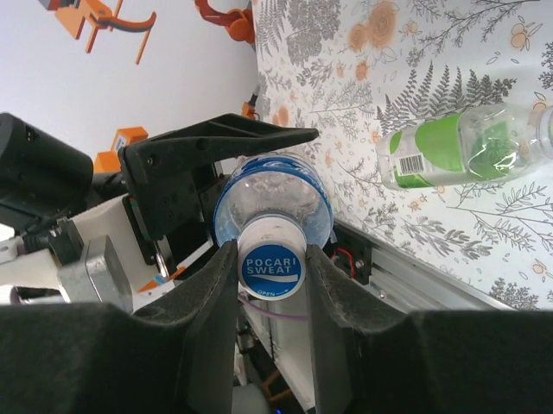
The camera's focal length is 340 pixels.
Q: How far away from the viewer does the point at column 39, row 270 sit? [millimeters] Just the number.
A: 160
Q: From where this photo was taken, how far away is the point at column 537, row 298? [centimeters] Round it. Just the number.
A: 27
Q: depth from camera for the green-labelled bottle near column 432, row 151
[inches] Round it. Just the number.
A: 11
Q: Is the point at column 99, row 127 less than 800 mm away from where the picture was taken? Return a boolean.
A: True
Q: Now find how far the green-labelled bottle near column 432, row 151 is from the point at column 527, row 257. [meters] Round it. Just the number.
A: 0.12
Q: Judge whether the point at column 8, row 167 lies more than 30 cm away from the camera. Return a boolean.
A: False
